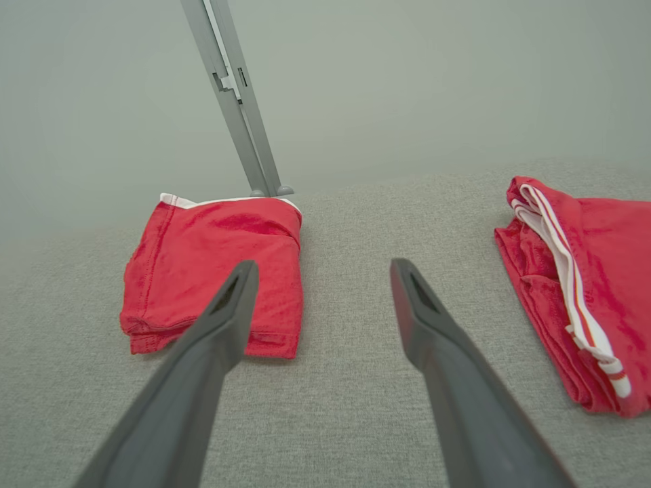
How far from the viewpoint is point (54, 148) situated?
0.763 meters

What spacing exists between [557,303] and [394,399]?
127 millimetres

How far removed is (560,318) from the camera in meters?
0.222

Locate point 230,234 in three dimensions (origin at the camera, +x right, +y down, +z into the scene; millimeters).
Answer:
(-88, -9, 307)

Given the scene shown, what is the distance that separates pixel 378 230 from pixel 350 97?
1.382 feet

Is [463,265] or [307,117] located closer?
[463,265]

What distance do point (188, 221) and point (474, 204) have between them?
0.959 ft

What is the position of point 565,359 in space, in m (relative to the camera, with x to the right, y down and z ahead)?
(0.141, 0.068, 0.201)

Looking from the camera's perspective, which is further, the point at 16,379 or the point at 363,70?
the point at 363,70

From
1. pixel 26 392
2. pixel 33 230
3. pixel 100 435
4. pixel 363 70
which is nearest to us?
pixel 100 435

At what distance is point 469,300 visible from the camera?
0.256 meters

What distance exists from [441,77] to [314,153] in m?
0.287

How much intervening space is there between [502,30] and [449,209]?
1.461 ft

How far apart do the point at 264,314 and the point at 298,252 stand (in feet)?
0.256

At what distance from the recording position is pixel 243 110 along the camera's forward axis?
69.3cm

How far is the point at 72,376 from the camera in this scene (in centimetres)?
26.4

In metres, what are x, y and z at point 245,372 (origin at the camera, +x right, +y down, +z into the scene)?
(-0.057, 0.092, 0.239)

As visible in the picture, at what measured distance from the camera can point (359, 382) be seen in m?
0.220

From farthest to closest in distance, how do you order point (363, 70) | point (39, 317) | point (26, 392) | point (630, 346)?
1. point (363, 70)
2. point (39, 317)
3. point (26, 392)
4. point (630, 346)

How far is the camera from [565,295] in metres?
0.222

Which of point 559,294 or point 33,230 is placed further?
point 33,230

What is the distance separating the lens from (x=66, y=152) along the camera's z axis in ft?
2.519

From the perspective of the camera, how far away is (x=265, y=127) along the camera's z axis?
2.328 ft
